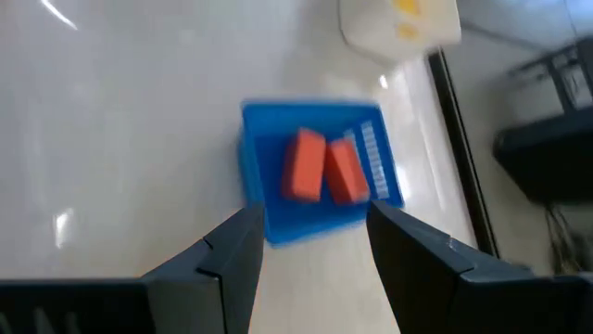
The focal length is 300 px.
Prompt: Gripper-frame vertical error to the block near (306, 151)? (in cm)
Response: 3.3 centimeters down

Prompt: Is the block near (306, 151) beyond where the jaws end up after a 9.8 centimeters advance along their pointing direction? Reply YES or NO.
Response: YES

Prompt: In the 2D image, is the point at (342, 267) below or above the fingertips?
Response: below

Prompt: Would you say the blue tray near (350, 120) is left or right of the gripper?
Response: right

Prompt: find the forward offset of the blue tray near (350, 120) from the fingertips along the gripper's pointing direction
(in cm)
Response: 21.6 centimeters

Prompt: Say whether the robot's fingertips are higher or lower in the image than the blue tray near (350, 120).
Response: lower

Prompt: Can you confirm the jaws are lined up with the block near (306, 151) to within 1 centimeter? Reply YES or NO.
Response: NO

